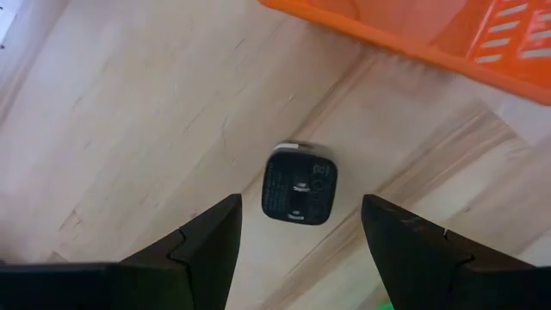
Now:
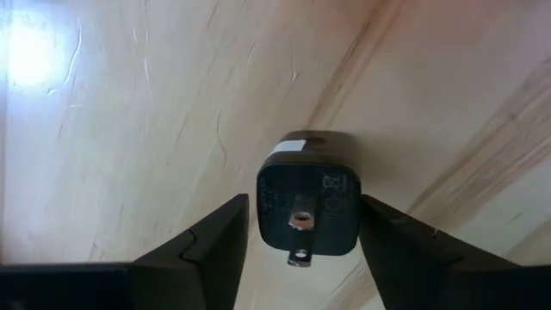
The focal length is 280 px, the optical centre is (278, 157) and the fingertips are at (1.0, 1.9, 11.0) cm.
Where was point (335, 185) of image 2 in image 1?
[321, 171]
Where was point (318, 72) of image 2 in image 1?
[308, 98]
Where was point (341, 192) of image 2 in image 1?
[324, 176]
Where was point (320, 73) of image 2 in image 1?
[309, 98]
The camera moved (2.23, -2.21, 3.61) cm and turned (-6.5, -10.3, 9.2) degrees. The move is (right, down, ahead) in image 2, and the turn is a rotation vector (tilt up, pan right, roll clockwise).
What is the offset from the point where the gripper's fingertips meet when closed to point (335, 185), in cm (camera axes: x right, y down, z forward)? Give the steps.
Match in image 1: (321, 171)
Lens distortion: small
Without the rotation = (321, 171) rotated by (6.5, 10.3, -9.2) degrees = (374, 128)
Shift in y = 128 - 185 = -57 px
Pixels from centre = 128 - 157 = -29 px
Depth = (focal length * move down - pixels from centre * move ahead) / shift = (280 * (-2.21) - (-29) * 3.61) / (-57) = (-618.8 - (-104.69)) / (-57) = -514.11 / (-57) = 9.0 cm
Right of the camera = (x - centre x) * depth / focal length = (335 - 278) * 9.0 / 280 = 1.8 cm
Down from the camera = (y - centre y) * depth / focal length = (185 - 157) * 9.0 / 280 = 0.9 cm
Offset = (right, down, depth) - fingertips = (1.8, 0.9, 9.0) - (1.0, 1.9, 11.0) = (0.8, -1.0, -2.0) cm
Would closing now pinch that exact spot? maybe
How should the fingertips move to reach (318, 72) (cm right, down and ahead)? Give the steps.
Match in image 1: (308, 98)
Lens distortion: small
Without the rotation = (308, 98) rotated by (6.5, 10.3, -9.2) degrees = (349, 53)
Shift in x = 349 - 318 = 31 px
Pixels from centre = 349 - 278 = 71 px
Depth = (focal length * move right - pixels from centre * move ahead) / shift = (280 * 2.23 - 71 * 3.61) / 31 = (624.4 - 256.31) / 31 = 368.09 / 31 = 11.9 cm
Right of the camera = (x - centre x) * depth / focal length = (318 - 278) * 11.9 / 280 = 1.7 cm
Down from the camera = (y - centre y) * depth / focal length = (72 - 157) * 11.9 / 280 = -3.6 cm
Offset = (right, down, depth) - fingertips = (1.7, -3.6, 11.9) - (1.0, 1.9, 11.0) = (0.7, -5.5, 0.9) cm
Would closing now pinch that exact spot? no
